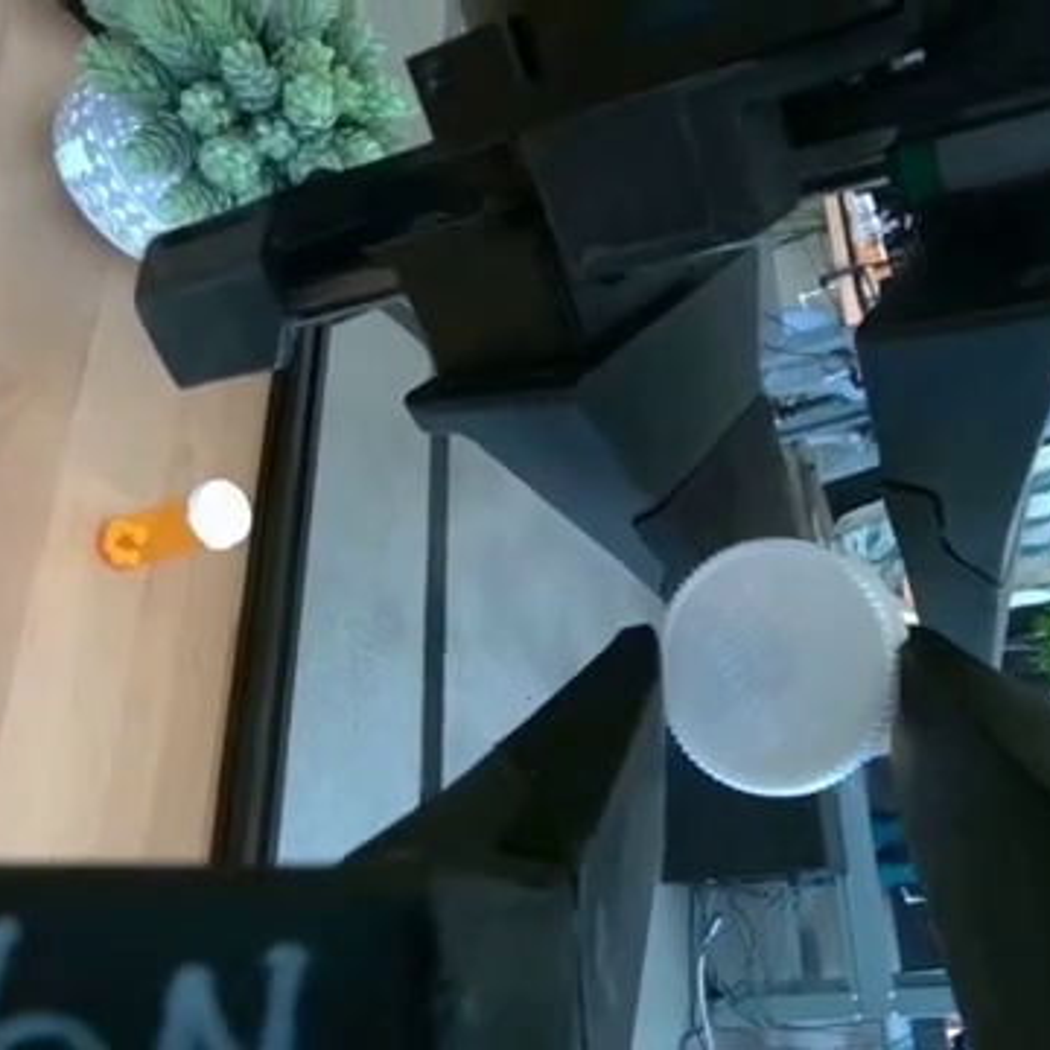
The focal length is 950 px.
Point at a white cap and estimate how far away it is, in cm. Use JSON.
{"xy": [783, 625], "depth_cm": 10.5}
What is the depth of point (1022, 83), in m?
0.098
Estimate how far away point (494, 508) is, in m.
2.223
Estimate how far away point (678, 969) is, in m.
2.647
